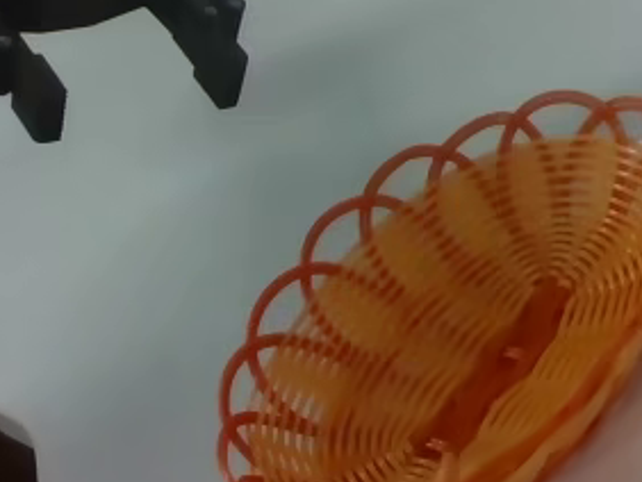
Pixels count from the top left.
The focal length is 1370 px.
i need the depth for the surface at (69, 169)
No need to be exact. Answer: 63 cm
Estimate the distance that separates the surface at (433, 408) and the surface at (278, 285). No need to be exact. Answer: 6 cm
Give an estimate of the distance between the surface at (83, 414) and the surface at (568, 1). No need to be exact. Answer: 26 cm
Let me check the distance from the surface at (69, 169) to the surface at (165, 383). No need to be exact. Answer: 18 cm
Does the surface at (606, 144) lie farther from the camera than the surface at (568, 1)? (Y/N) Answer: N
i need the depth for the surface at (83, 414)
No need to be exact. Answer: 48 cm
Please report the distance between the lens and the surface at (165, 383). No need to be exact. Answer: 48 cm
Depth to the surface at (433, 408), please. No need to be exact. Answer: 42 cm
